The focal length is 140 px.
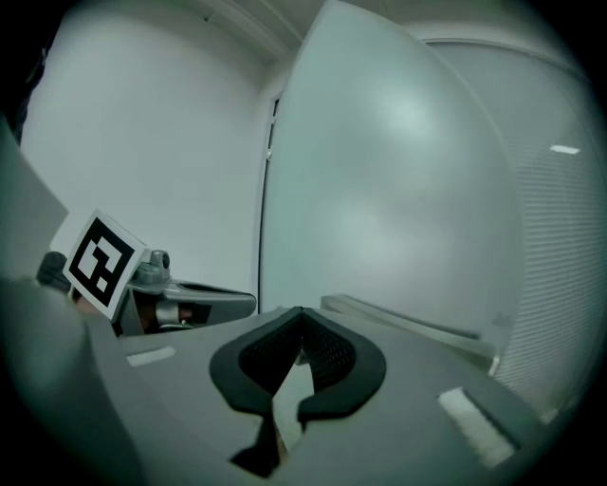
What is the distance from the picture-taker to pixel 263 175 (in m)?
0.791

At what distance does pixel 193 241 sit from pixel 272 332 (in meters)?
0.710

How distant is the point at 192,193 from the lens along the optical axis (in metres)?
0.568

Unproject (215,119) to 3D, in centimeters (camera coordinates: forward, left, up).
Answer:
(63.3, 53.8, 73.9)

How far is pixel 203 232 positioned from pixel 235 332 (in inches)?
28.07

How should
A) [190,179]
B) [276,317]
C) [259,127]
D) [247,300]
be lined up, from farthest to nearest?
[259,127]
[190,179]
[247,300]
[276,317]

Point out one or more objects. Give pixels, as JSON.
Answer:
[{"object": "handle", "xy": [408, 322]}]

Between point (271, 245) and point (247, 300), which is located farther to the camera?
point (271, 245)

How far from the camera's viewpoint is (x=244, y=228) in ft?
2.450

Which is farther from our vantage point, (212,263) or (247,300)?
(212,263)

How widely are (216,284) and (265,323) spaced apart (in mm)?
715

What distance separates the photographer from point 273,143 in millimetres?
778

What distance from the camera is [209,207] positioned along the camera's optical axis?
24.88 inches

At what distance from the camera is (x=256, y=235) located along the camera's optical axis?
2.470 ft

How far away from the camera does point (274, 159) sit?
749 mm

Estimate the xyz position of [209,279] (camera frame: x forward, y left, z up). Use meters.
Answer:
(0.615, 0.466, -0.193)

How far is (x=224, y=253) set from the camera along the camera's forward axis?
2.219 ft

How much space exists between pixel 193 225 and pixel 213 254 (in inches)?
6.85
